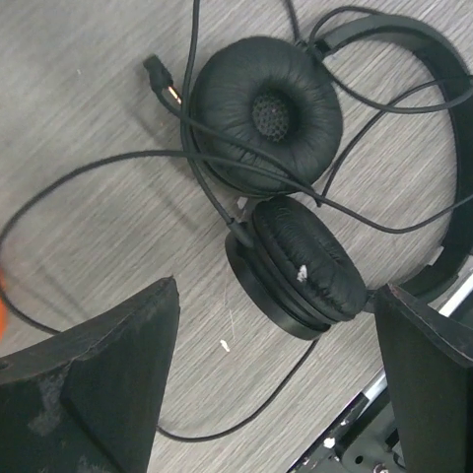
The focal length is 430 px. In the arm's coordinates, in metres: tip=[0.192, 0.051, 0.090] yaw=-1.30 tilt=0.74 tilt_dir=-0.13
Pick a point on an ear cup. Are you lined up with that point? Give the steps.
Ear cup: pixel (297, 238)
Where the gripper would land if it went straight down: (255, 273)
Gap right in the picture ≈ 0.018 m
Gap up in the picture ≈ 0.014 m
Picture right, in the arm's axes = (cos(yaw), sin(yaw)) = (cos(-1.30), sin(-1.30)) = (0.267, -0.964)
Picture up, in the arm's axes = (-sin(yaw), cos(yaw)) = (0.964, 0.267)
Move = gap right × picture right + gap up × picture up = 0.018 × (0.267, -0.964) + 0.014 × (0.964, 0.267) = (0.018, -0.014) m
Target = tip + move = (0.192, 0.051) + (0.018, -0.014) = (0.210, 0.037) m
Length of the move = √(0.018² + (-0.014)²) = 0.023 m
Lined up (within 0.02 m)? 0.023 ≥ 0.02, so no
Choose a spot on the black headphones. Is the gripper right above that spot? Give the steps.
Black headphones: pixel (264, 94)
Where the gripper would land if it went straight down: (255, 273)
Gap right in the picture ≈ 0.009 m
Gap up in the picture ≈ 0.072 m
Picture right, in the arm's axes = (cos(yaw), sin(yaw)) = (cos(-1.30), sin(-1.30)) = (0.267, -0.964)
Picture up, in the arm's axes = (-sin(yaw), cos(yaw)) = (0.964, 0.267)
Move = gap right × picture right + gap up × picture up = 0.009 × (0.267, -0.964) + 0.072 × (0.964, 0.267) = (0.072, 0.011) m
Target = tip + move = (0.192, 0.051) + (0.072, 0.011) = (0.264, 0.062) m
Length of the move = √(0.072² + 0.011²) = 0.073 m
Lined up (within 0.02 m)? 0.073 ≥ 0.02, so no
